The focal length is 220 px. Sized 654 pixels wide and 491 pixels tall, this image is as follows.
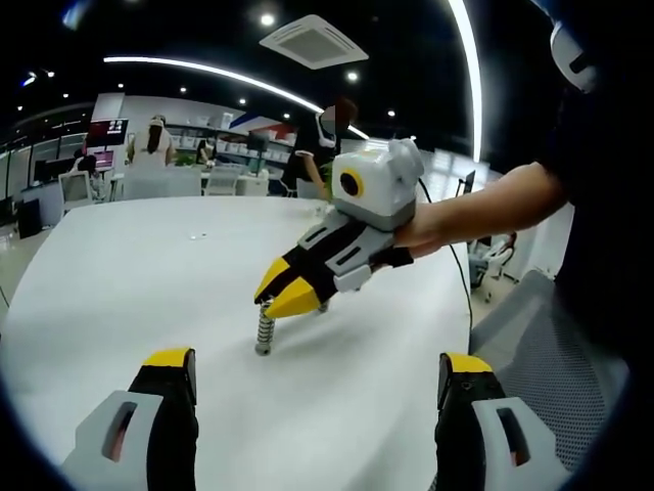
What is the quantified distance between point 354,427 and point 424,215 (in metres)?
0.22

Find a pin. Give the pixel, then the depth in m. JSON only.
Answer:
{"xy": [264, 351], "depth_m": 0.205}

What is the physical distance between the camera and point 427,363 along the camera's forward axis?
0.23 meters

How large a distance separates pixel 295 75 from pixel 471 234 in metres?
4.44

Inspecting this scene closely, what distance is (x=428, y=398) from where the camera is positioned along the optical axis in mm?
175

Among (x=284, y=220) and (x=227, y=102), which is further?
(x=227, y=102)

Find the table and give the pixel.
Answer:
(124,265)

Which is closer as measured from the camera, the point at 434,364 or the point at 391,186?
the point at 391,186

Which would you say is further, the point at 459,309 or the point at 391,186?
the point at 459,309

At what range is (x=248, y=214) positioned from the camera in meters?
0.79

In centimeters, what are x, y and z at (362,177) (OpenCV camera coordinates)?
(3.3, -6.4, 17.3)

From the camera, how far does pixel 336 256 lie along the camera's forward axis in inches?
7.65

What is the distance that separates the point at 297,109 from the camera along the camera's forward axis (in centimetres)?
462.6

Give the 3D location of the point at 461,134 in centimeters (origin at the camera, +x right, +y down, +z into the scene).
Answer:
(287.9, -248.6, 332.2)

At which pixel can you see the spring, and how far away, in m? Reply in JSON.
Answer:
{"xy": [266, 327], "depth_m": 0.194}

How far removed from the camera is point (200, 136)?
378.6 cm

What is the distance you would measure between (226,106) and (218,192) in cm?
296.5

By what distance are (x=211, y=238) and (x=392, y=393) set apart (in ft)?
1.58

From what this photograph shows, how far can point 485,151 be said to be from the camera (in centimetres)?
341.7

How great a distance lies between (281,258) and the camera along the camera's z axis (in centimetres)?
21.2
